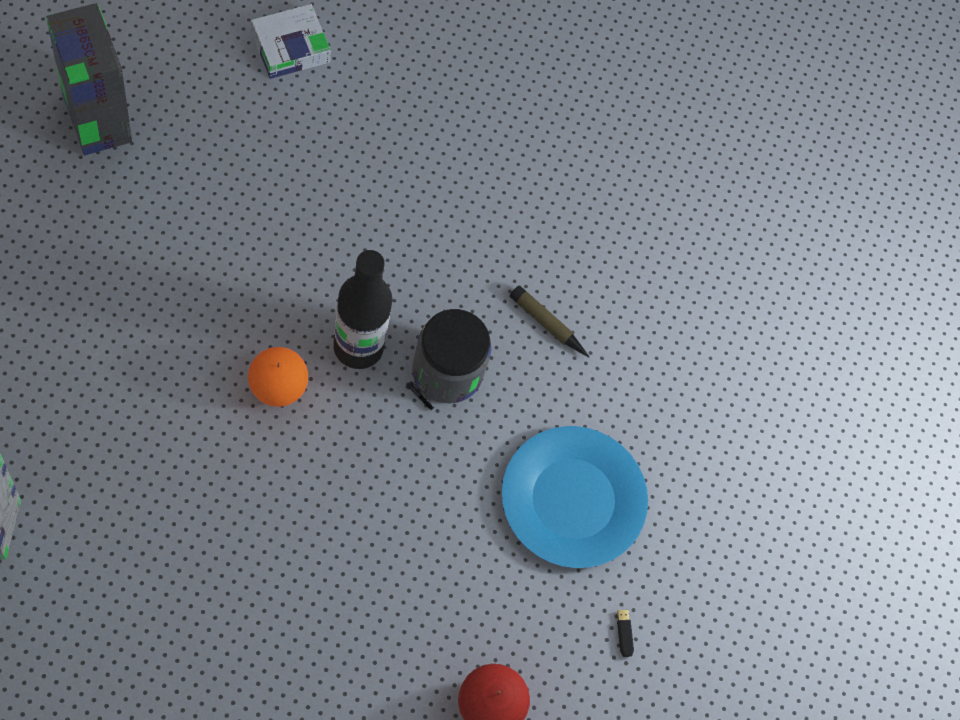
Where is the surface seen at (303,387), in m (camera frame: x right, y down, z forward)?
(-0.201, 0.031, 1.924)

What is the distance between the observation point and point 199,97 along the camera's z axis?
6.868ft

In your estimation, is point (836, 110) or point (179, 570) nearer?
point (179, 570)

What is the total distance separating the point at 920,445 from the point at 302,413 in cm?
74.3

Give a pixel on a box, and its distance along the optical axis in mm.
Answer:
(290, 41), 2106 mm

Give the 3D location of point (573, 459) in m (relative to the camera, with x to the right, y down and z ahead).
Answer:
(0.109, 0.116, 1.970)

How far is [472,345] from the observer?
1.906m

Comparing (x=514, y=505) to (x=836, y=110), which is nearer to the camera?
(x=514, y=505)

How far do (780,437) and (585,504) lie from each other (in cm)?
25.7

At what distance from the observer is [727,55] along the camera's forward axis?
7.253 ft

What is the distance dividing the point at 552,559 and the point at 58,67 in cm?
81.5

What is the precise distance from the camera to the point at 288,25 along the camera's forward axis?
2.114 meters

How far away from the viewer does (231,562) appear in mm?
1879

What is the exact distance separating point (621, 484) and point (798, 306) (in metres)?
0.336

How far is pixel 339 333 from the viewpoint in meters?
1.919

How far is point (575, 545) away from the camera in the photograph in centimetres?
192.6

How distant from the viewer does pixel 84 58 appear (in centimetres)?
189.9

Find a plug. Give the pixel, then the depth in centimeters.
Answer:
(625, 633), 189.3 centimeters

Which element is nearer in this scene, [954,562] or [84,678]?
[84,678]
